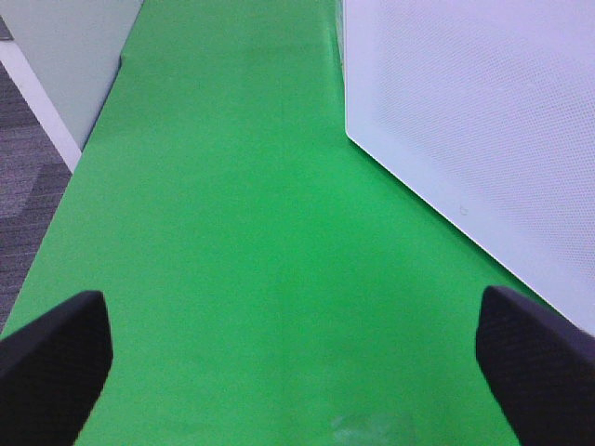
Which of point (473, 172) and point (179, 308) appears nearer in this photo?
point (473, 172)

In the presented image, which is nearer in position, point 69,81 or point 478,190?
point 478,190

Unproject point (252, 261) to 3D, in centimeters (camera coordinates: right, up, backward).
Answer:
(-4.4, -5.9, -46.2)

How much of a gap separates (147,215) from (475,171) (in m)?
0.350

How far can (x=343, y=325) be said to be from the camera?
40.3 centimetres

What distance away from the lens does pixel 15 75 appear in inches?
21.73

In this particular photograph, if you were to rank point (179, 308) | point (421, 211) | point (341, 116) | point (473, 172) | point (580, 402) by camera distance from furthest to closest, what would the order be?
point (341, 116), point (421, 211), point (179, 308), point (473, 172), point (580, 402)

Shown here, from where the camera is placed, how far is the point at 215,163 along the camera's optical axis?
0.574 metres

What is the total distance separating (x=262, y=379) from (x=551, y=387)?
31.6cm

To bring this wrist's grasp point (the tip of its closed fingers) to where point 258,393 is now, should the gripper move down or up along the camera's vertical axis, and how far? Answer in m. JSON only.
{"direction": "down", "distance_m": 0.122}

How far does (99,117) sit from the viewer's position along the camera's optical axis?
0.680 meters

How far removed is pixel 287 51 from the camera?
0.746m

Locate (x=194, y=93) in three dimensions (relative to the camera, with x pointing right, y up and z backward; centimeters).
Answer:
(-15.2, 16.5, -69.2)

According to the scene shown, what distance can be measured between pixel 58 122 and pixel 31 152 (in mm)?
1907

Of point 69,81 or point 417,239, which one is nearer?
point 417,239

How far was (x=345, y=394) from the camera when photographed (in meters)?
0.363

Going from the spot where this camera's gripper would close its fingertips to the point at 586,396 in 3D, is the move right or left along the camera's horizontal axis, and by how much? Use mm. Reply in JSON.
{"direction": "right", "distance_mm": 51}

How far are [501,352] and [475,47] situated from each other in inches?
10.77

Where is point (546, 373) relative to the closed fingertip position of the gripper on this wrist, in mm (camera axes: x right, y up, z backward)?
(51, -3, 27)

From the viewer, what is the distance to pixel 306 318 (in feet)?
1.352

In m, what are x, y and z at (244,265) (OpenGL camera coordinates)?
(-0.052, -0.063, -0.460)

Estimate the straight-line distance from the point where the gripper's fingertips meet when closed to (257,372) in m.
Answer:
0.286

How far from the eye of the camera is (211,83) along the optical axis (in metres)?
0.707

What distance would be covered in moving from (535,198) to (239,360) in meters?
0.270

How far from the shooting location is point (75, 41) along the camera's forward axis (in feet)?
2.151

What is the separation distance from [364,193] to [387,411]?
231 mm

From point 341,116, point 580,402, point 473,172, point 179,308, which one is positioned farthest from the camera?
point 341,116
